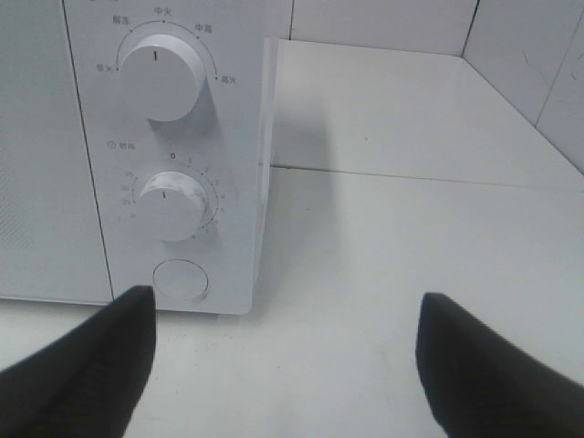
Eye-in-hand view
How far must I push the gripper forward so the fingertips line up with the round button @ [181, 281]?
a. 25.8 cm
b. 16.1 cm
b
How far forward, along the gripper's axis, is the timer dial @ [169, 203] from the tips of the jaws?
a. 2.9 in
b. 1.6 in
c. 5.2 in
c
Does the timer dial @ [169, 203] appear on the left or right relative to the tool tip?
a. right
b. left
b
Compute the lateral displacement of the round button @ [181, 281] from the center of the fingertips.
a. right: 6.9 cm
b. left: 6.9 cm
b
